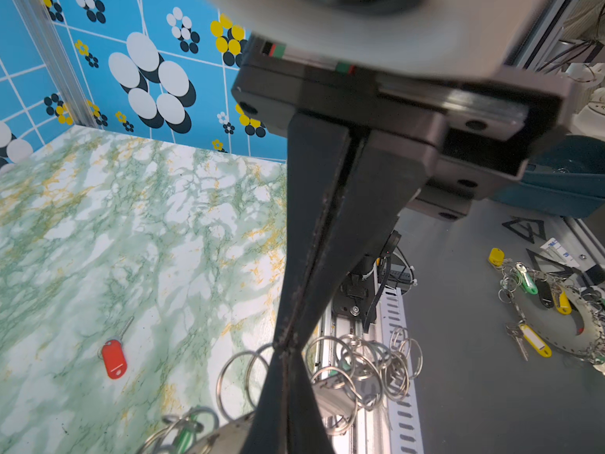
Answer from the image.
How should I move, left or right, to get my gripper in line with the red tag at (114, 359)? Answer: left
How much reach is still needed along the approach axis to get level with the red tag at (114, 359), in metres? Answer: 0.169
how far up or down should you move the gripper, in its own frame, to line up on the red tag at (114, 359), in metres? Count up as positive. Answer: -0.227
